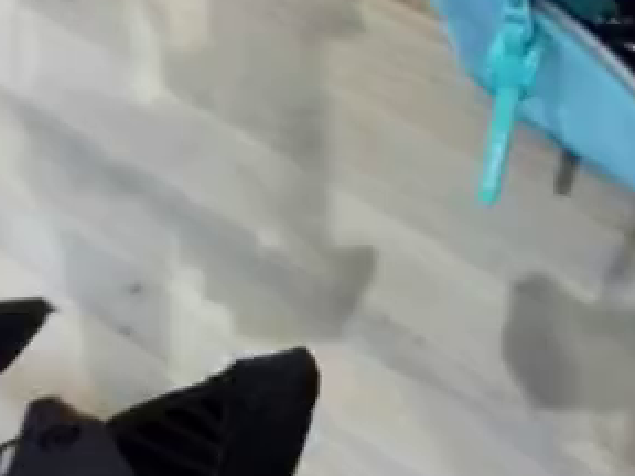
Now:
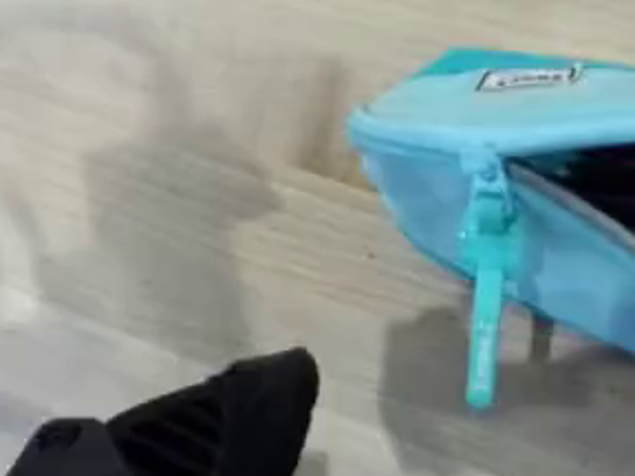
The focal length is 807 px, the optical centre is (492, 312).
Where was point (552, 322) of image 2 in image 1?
[577, 158]
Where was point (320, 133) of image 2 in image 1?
out of view
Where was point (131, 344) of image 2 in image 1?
[231, 133]
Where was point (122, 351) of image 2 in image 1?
[223, 137]
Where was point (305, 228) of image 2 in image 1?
[383, 49]
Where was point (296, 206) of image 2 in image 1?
[377, 30]
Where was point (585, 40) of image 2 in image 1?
out of view
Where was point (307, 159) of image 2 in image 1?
out of view
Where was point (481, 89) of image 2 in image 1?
out of view
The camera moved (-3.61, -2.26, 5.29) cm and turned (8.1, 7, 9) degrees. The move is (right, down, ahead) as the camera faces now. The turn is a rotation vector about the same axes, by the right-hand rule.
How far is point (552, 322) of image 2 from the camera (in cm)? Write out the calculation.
Same point in image 1: (577, 158)
Lens distortion: small
With the camera's turn undone = (577, 158) rotated by (-8.1, -7, -9) degrees = (462, 270)
Parallax in x = 462 - 552 = -90 px
Pixels from centre = 462 - 492 = -30 px
Depth = (focal length × move right - pixels from centre × move ahead) / parallax = (807 × (-3.61) - (-30) × 5.29) / (-90) = (-2913.27 - (-158.7)) / (-90) = -2754.57 / (-90) = 30.6 cm
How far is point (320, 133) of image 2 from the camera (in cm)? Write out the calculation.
Same point in image 1: out of view, so can't triangulate
Depth by eye ≈ 32.7 cm
